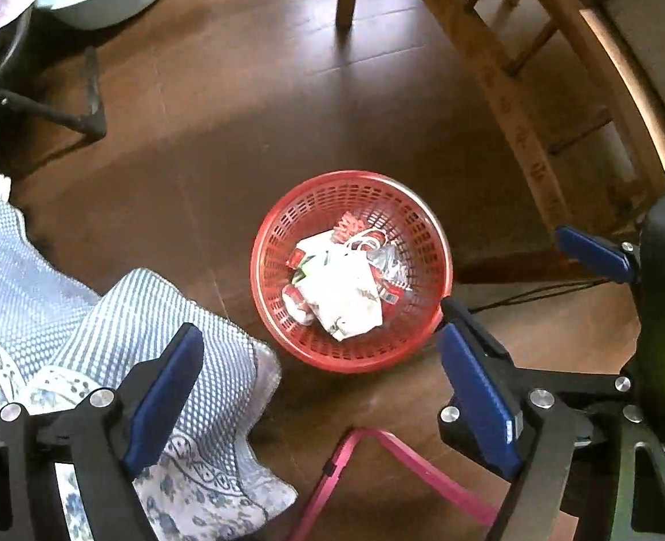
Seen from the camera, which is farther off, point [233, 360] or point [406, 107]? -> Point [406, 107] is the farther one.
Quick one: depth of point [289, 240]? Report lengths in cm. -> Depth: 42.3 centimeters.
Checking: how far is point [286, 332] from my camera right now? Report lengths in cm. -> About 35.5 centimeters.
